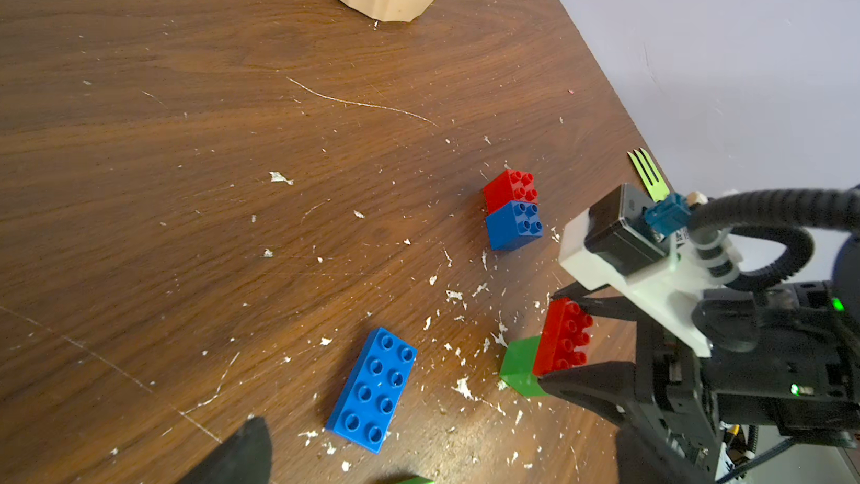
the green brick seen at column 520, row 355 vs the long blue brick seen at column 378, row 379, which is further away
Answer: The green brick
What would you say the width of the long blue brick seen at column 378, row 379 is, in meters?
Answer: Roughly 0.03 m
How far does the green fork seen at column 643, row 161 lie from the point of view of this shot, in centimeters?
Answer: Roughly 59 cm
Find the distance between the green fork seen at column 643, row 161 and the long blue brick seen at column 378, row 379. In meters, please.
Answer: Roughly 0.56 m
